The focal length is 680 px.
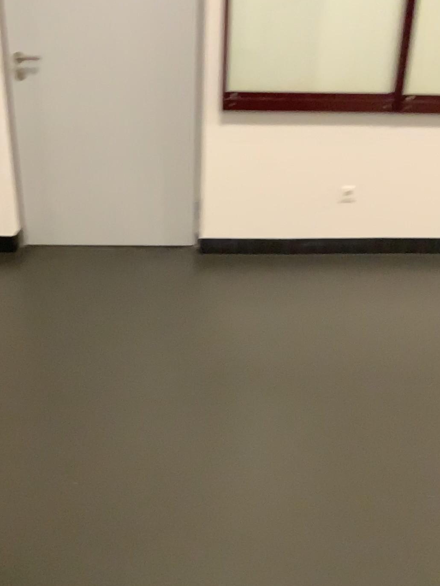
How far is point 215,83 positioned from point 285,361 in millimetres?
1564

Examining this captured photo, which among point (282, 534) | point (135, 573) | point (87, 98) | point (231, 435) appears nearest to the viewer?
point (135, 573)

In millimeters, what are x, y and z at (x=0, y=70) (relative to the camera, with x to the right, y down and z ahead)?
(-1114, -1131, 3471)

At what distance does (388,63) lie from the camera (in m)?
3.54

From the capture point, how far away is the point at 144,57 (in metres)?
3.55

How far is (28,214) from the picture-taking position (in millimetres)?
3847

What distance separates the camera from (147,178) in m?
3.82

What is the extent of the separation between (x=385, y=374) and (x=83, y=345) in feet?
4.10

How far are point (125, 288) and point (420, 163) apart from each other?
176 cm

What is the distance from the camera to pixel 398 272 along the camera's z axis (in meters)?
3.75

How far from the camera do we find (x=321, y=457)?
88.3 inches

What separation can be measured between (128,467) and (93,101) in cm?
218

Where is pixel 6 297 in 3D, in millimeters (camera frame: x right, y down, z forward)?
(-1032, 23, 3297)

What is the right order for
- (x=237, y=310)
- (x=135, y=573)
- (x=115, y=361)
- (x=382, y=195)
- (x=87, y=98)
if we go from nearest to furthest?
1. (x=135, y=573)
2. (x=115, y=361)
3. (x=237, y=310)
4. (x=87, y=98)
5. (x=382, y=195)

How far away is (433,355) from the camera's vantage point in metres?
2.91

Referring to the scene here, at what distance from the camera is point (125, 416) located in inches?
95.2

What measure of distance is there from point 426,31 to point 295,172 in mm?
957

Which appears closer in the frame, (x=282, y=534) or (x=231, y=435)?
(x=282, y=534)

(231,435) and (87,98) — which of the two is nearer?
(231,435)

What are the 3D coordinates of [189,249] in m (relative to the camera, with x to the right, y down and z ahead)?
(-0.17, -0.25, 3.93)

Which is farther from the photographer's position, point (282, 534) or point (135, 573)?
point (282, 534)

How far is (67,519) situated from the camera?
6.35 ft

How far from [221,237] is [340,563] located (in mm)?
2299
